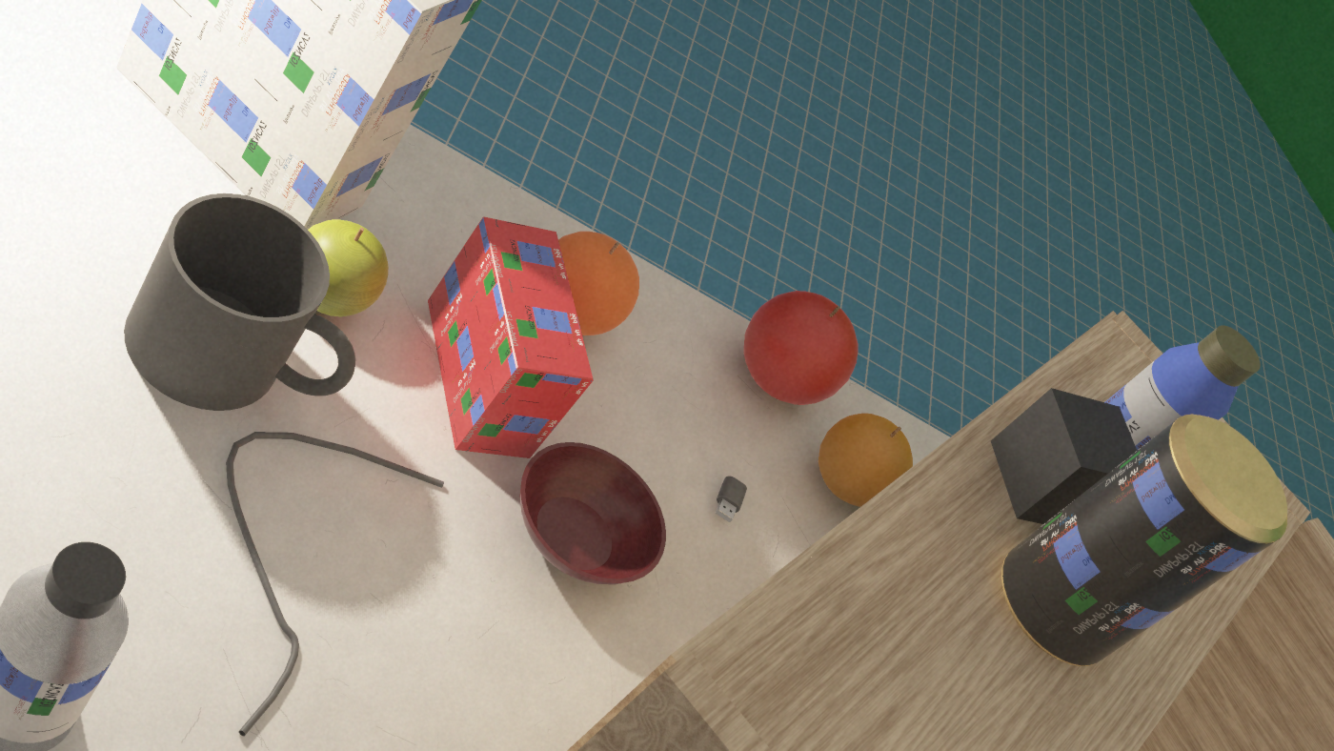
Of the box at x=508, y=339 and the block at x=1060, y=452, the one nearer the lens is the block.
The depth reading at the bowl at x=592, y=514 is 0.991 m.
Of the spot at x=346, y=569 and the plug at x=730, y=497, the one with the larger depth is the plug at x=730, y=497.
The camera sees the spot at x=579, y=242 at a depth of 1.054 m.
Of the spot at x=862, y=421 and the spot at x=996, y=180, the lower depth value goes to the spot at x=862, y=421.
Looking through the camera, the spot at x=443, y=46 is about 0.941 m away.
